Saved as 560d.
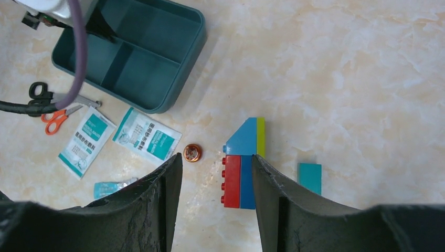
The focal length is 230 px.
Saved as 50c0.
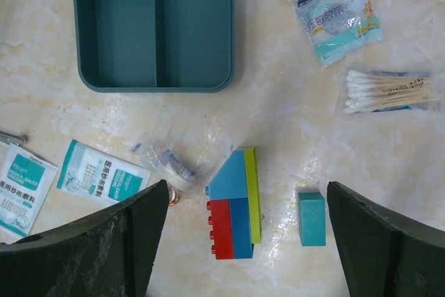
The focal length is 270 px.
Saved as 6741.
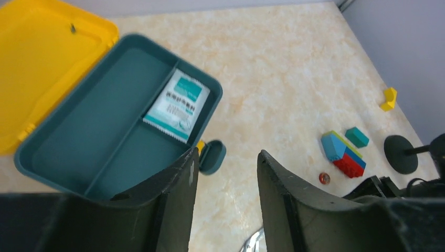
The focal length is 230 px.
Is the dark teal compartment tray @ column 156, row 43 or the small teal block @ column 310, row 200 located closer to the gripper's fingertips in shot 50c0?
small teal block

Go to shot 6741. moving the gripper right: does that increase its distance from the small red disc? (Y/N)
N

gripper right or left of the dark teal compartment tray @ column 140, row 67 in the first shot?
right

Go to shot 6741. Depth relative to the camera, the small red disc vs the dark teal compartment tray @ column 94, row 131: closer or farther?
farther

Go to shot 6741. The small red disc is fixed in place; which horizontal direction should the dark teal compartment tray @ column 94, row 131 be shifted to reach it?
right

